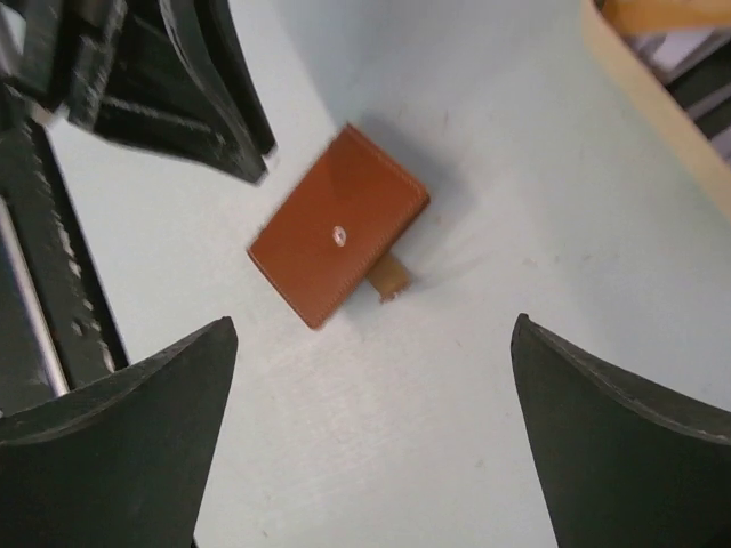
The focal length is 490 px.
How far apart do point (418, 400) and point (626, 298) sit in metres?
0.13

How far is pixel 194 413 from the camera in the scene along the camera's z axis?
11.5cm

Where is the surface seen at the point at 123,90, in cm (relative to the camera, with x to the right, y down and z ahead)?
(-9.9, -7.5, 20.4)

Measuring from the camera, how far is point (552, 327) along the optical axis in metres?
0.27

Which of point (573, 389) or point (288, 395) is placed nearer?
point (573, 389)

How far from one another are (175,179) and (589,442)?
32.9 centimetres

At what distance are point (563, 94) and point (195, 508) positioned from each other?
0.868ft

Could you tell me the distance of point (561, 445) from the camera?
0.11 metres

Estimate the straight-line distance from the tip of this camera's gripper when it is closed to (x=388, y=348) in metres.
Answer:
0.15

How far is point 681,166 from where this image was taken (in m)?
0.25

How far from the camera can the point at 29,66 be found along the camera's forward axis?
18.0cm

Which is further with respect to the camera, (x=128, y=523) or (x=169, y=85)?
(x=169, y=85)

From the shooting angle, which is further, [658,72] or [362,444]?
[362,444]

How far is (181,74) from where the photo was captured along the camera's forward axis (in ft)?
0.66

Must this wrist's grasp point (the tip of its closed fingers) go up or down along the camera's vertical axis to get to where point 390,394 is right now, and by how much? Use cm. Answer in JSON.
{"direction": "down", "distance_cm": 5.6}

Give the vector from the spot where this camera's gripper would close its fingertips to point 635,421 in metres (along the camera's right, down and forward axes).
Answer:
(0.042, 0.007, -0.071)

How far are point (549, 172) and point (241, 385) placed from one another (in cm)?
23.6

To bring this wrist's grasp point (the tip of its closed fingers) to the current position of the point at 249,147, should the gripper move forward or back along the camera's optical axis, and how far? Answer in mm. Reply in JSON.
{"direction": "forward", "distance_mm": 86}

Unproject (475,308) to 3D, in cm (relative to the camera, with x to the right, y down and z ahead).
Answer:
(6.4, 2.0, 28.4)

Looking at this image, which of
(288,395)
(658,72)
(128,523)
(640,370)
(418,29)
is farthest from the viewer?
(288,395)

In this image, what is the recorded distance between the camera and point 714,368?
0.24m

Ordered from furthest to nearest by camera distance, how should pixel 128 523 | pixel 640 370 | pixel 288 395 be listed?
pixel 288 395 → pixel 640 370 → pixel 128 523

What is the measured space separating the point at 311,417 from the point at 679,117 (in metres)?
0.26

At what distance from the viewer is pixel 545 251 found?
27.2 cm

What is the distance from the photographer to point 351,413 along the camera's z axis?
0.31 meters

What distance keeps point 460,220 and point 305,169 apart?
0.349 ft

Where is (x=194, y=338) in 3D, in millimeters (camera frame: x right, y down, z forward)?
(-42, 16, 123)
